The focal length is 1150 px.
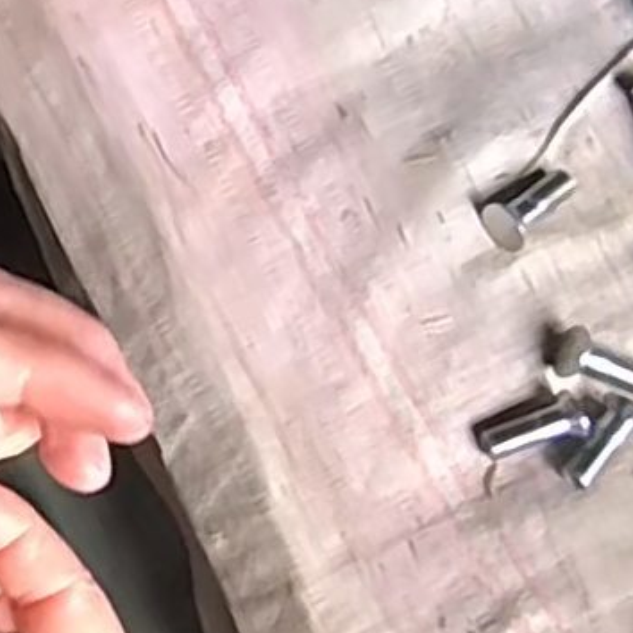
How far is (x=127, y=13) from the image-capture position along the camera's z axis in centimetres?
43.9

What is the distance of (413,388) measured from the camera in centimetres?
41.8

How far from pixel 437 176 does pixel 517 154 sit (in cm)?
3.3

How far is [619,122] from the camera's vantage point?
458mm

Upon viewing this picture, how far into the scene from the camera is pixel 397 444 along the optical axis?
0.412 meters

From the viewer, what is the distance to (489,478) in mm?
418

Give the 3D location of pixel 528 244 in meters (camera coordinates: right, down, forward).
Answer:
(0.079, -0.027, 0.439)

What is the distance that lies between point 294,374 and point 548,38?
17.3 centimetres

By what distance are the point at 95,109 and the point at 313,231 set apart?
0.305ft

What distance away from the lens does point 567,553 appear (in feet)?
1.347

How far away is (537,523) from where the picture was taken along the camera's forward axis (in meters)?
0.413

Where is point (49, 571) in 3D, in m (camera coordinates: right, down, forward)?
(-0.061, 0.058, 0.255)

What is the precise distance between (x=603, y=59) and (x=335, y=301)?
14.9 cm

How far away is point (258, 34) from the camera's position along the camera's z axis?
44.7 cm

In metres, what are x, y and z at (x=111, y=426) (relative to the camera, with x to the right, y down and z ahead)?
(-0.040, 0.021, 0.219)

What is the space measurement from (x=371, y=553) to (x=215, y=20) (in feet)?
0.687

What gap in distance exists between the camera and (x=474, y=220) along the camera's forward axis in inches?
17.18

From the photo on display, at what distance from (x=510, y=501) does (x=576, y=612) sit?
44 millimetres
